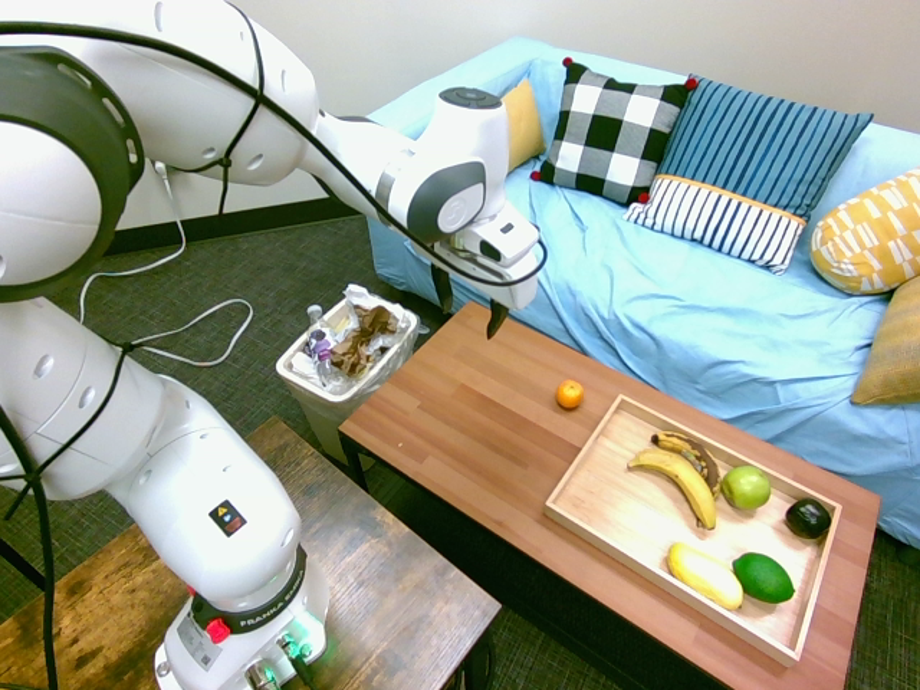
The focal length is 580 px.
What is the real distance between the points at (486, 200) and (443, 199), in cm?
7.0
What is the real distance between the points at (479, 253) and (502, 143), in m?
0.139
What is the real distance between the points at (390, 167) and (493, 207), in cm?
14.3
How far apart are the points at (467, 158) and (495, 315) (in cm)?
26.3
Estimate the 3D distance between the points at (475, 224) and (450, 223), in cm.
4.4
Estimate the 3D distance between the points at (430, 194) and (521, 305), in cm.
22.5
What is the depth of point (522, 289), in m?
0.731
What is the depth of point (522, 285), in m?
0.727
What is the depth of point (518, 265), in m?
0.718
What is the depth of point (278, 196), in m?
0.420
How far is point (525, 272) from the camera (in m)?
0.724
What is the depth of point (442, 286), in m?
0.863
